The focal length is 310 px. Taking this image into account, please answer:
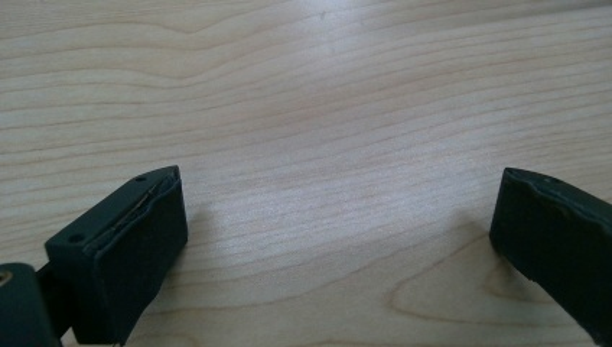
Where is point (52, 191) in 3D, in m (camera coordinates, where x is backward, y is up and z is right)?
(-0.105, -0.006, -0.085)

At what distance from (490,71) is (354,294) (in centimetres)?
10.2

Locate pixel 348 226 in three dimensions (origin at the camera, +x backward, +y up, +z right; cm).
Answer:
(-9.9, -1.7, 1.3)

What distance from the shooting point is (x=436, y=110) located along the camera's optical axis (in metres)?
0.12

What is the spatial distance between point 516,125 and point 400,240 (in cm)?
6.3

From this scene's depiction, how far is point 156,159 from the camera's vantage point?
10.9cm

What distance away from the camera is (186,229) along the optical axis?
9.6 centimetres

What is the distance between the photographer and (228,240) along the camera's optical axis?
97 mm

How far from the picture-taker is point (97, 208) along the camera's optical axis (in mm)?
65

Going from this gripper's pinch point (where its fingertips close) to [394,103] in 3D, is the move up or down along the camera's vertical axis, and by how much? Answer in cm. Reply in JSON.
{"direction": "up", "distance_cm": 2.8}

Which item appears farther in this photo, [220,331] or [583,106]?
[583,106]

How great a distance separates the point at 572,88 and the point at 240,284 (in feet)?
0.46

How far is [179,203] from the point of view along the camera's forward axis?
8.2 cm

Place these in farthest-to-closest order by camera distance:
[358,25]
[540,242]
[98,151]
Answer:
1. [358,25]
2. [98,151]
3. [540,242]

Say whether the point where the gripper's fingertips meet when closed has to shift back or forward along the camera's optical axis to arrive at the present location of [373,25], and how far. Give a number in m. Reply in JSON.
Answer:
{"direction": "forward", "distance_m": 0.023}

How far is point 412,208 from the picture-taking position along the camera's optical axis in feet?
0.33

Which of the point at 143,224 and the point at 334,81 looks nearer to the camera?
the point at 143,224

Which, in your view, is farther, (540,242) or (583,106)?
(583,106)

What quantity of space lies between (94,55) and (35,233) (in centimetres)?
7.4

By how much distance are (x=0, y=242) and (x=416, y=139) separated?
140 millimetres

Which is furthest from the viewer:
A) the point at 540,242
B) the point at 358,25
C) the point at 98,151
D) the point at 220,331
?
the point at 358,25

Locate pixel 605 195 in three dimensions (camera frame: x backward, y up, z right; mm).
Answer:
(-102, -7, 98)

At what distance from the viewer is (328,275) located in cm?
9.3

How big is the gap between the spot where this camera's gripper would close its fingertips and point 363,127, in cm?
2.1

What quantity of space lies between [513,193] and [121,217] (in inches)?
3.35

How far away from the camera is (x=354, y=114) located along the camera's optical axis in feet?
0.38

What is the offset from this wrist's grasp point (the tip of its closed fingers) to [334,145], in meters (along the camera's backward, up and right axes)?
(0.001, 0.012, 0.000)
